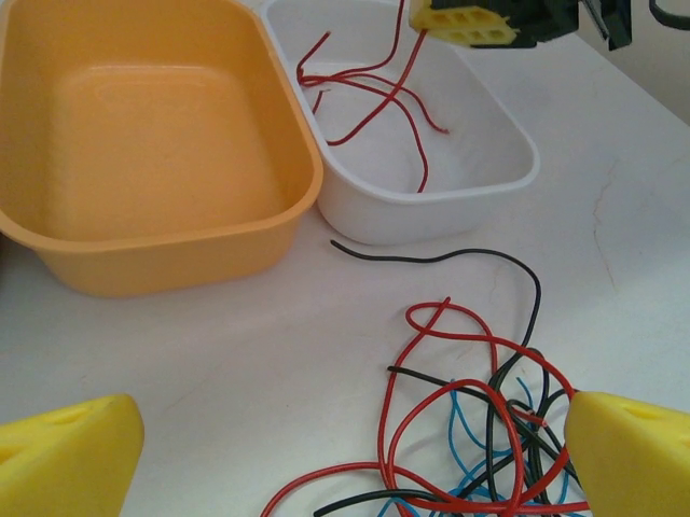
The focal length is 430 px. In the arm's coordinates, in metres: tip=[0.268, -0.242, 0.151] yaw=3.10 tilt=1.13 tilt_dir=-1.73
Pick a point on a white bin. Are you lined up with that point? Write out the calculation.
White bin: at (482, 162)
Going straight down, the gripper lands at: (283, 507)
Gap right in the image ~ 0.138 m
Gap up in the image ~ 0.247 m
Image right, in the arm's axes = (cos(yaw), sin(yaw)) = (cos(3.10), sin(3.10)) = (-0.999, 0.042)
Image up, in the arm's axes = (-sin(yaw), cos(yaw)) = (-0.042, -0.999)
Move = gap right * image right + gap up * image up = 0.138 * (-0.999, 0.042) + 0.247 * (-0.042, -0.999) = (-0.148, -0.241) m
Target = tip + move = (0.268, -0.242) + (-0.148, -0.241) = (0.120, -0.483) m
Distance to move = sqrt((-0.148)**2 + (-0.241)**2) = 0.283 m
Lined up (within 0.02 m)? 0.283 >= 0.02, so no
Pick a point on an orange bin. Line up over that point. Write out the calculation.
Orange bin: at (162, 162)
Going straight down, the gripper lands at: (283, 507)
Gap right in the image ~ -0.106 m
Gap up in the image ~ 0.209 m
Image right, in the arm's axes = (cos(yaw), sin(yaw)) = (cos(3.10), sin(3.10)) = (-0.999, 0.042)
Image up, in the arm's axes = (-sin(yaw), cos(yaw)) = (-0.042, -0.999)
Move = gap right * image right + gap up * image up = -0.106 * (-0.999, 0.042) + 0.209 * (-0.042, -0.999) = (0.097, -0.213) m
Target = tip + move = (0.268, -0.242) + (0.097, -0.213) = (0.365, -0.455) m
Distance to move = sqrt(0.097**2 + (-0.213)**2) = 0.234 m
Lined up to begin with (within 0.02 m)? 0.234 >= 0.02, so no
